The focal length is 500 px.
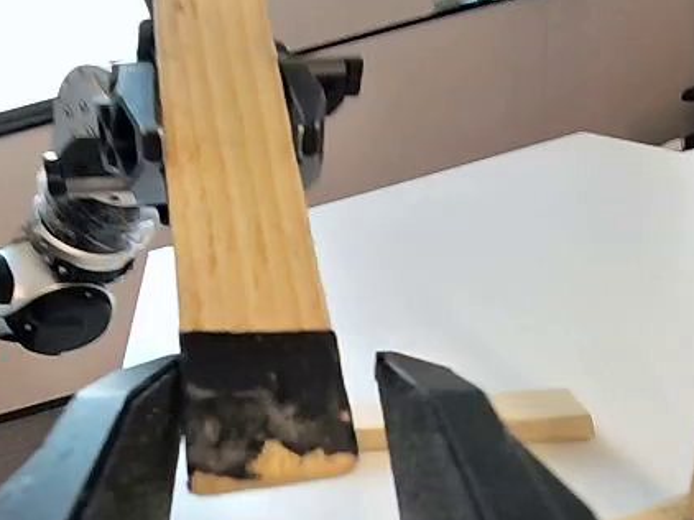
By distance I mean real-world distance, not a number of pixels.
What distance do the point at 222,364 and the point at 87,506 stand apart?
0.146ft

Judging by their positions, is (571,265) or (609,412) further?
(571,265)

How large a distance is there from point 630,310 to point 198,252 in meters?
0.44

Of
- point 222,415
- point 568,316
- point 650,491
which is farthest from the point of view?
point 568,316

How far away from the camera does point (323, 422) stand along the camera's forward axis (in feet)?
0.31

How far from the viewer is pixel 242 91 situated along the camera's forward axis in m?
0.14

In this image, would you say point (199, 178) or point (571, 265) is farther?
point (571, 265)

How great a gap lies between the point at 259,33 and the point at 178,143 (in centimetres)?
4.5

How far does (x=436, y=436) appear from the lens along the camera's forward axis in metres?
0.07

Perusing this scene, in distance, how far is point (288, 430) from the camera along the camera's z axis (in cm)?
9.3

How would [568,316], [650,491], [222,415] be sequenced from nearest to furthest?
[222,415], [650,491], [568,316]

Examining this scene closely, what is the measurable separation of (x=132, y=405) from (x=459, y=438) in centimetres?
4.7

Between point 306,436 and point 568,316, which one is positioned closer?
point 306,436

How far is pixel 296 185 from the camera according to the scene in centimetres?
12.4

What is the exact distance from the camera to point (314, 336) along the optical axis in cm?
10.4

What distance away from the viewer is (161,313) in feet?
2.05

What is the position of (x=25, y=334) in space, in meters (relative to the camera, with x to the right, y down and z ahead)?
(-0.245, 0.056, 0.358)

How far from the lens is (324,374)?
10.0 centimetres

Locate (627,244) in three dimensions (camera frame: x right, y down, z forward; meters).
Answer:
(0.289, -0.013, 0.556)

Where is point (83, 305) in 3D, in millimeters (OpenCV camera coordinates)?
(-208, 35, 377)

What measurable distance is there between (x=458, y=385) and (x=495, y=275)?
0.49 meters

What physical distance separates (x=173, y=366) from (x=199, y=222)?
0.04 metres

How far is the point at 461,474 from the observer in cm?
6.2
